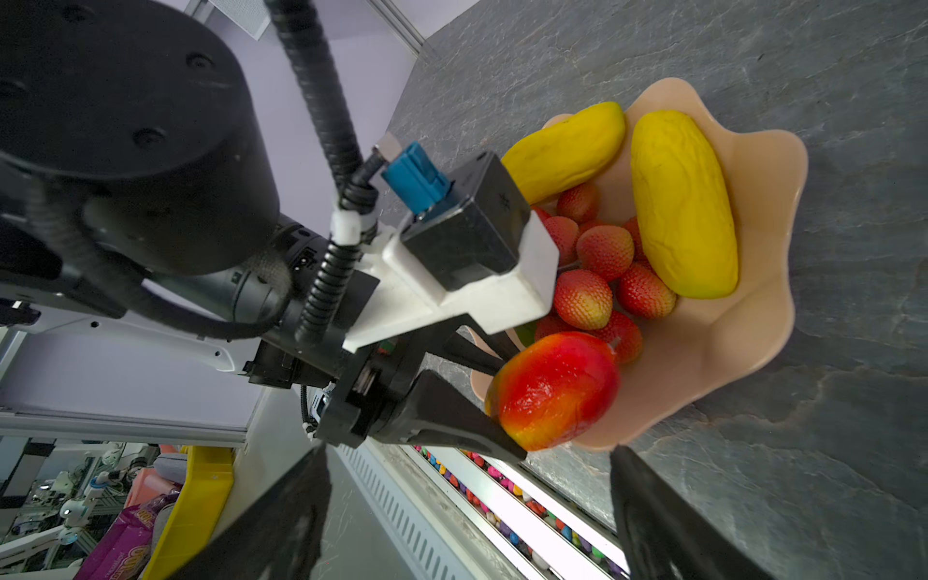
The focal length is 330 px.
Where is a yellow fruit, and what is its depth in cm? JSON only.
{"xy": [678, 182], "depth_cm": 19.1}
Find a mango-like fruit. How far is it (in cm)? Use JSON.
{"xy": [552, 391], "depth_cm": 15.1}
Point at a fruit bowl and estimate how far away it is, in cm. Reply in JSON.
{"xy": [717, 339], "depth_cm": 18.2}
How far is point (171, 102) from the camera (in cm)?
8.5
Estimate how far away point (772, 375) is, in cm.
19.3
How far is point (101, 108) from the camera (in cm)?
7.9
